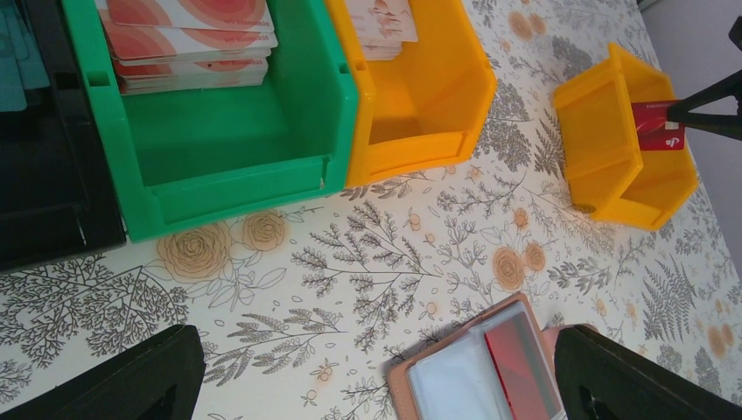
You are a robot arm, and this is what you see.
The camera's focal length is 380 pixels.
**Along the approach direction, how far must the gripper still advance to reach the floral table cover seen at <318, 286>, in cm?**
Roughly 13.3 cm

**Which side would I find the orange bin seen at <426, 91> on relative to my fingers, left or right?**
Right

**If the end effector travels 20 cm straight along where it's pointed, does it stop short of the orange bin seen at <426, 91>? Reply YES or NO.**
YES

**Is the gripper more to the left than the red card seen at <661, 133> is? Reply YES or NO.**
YES

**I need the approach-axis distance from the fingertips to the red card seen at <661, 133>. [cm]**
Roughly 33.1 cm

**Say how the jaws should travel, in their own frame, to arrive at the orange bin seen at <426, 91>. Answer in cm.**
Right by 4.0 cm, then up by 2.7 cm, then forward by 25.5 cm

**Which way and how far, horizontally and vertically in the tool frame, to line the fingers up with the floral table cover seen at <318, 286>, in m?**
Left by 0.040 m, then down by 0.081 m

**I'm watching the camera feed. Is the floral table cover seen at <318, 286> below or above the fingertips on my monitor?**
Above

